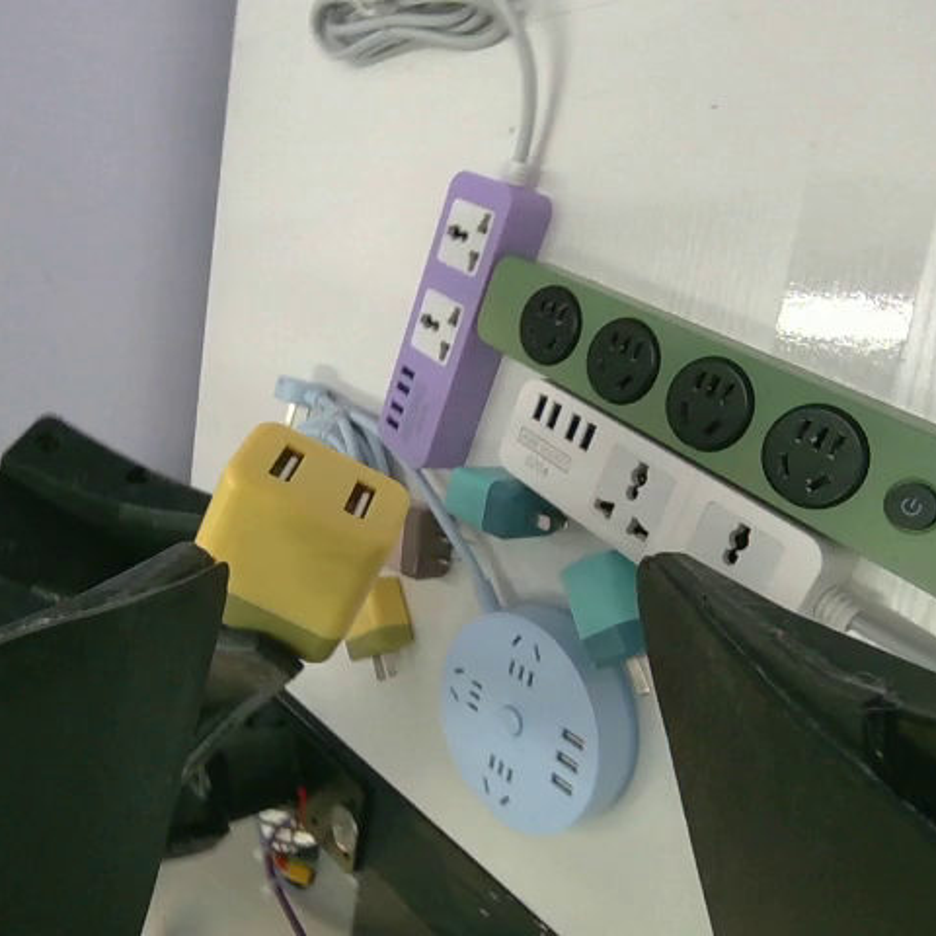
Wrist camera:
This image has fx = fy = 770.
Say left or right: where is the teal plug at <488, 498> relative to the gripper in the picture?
Right.
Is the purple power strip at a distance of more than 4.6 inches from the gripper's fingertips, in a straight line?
Yes.
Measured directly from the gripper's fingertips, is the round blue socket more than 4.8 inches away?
Yes.
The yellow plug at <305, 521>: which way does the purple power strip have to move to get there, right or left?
Left.
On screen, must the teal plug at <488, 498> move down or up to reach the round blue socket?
Down.
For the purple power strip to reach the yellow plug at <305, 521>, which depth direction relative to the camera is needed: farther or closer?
Closer.
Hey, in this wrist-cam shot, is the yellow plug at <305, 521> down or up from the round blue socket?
Up.
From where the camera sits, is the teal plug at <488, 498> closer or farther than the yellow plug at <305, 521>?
Farther.
